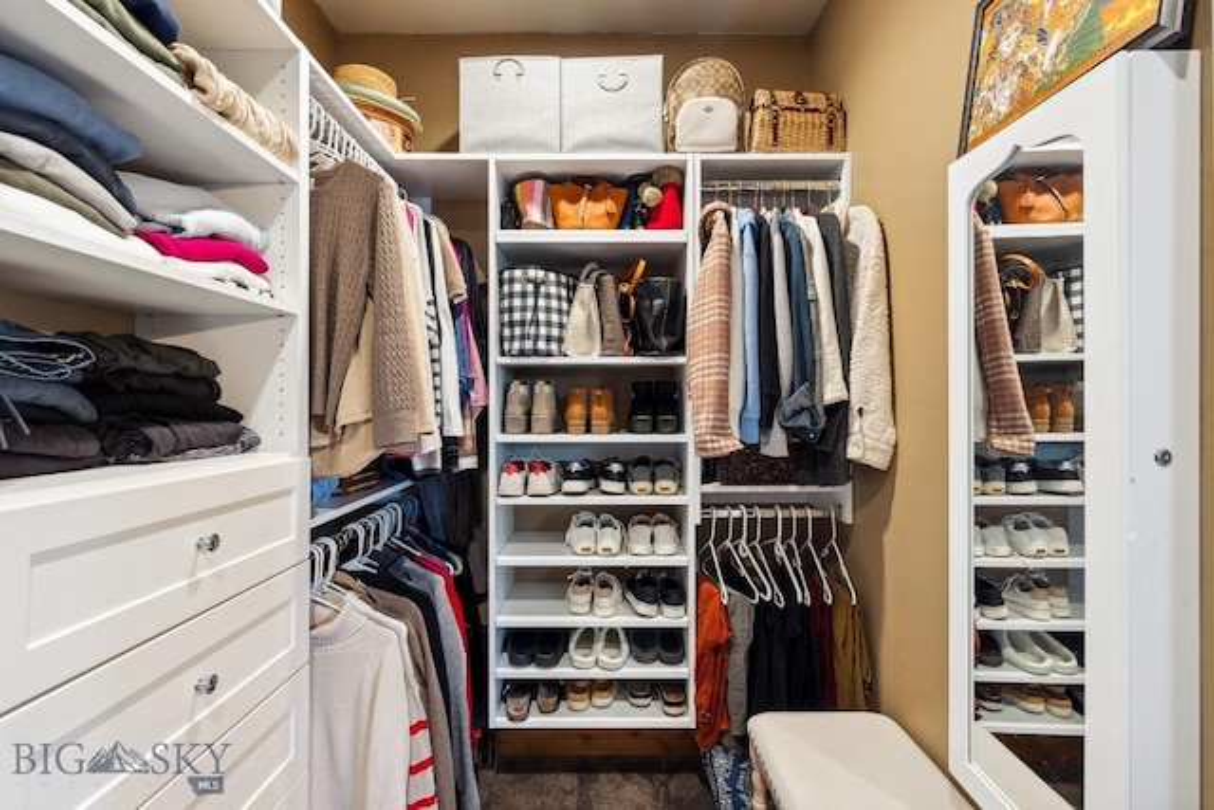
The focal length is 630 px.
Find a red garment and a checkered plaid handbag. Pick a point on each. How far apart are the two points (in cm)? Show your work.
Red garment: pixel (712, 664), depth ≈ 198.9 cm
Checkered plaid handbag: pixel (533, 310), depth ≈ 201.4 cm
Difference across the image ≈ 125.1 cm
Depth difference = 201.4 − 198.9 = 2.5 cm
Total distance = √(difference across the image² + depth difference²) = √(125.1² + 2.5²) = 125.1 cm
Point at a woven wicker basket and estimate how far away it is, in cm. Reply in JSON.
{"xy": [795, 122], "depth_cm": 208.5}
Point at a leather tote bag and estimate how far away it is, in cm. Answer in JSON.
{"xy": [585, 315], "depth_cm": 206.5}
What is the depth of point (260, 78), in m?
1.433
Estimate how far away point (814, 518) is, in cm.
219.3
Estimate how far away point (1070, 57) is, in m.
1.166
